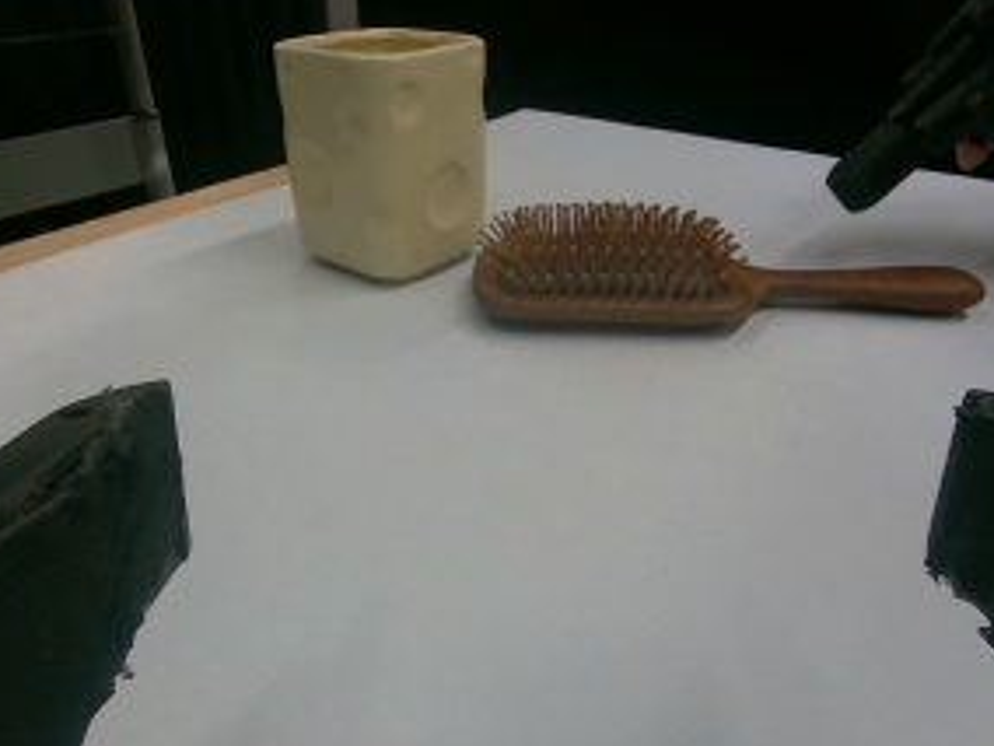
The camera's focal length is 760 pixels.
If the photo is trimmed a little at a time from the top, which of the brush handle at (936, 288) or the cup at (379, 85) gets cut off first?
The cup

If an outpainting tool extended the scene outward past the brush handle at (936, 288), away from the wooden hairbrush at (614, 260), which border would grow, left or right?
Right

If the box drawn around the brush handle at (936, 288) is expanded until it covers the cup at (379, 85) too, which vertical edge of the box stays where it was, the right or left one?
Right

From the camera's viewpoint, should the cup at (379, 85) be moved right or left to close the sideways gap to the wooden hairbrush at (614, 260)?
Right

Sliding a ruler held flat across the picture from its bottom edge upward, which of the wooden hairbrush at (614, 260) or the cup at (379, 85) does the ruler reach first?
The wooden hairbrush

